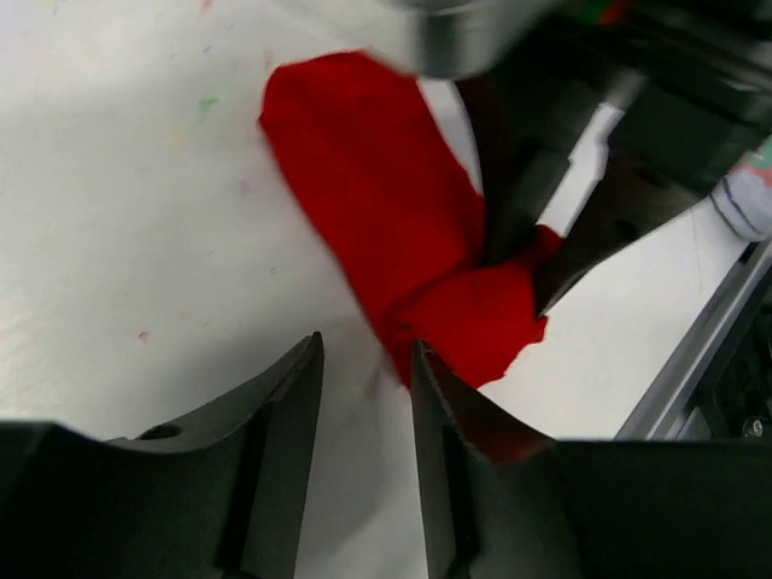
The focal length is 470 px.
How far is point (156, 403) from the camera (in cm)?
13.5
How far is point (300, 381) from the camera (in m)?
0.109
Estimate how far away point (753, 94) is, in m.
0.073
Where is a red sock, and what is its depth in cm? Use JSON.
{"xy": [386, 205], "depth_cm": 17.8}
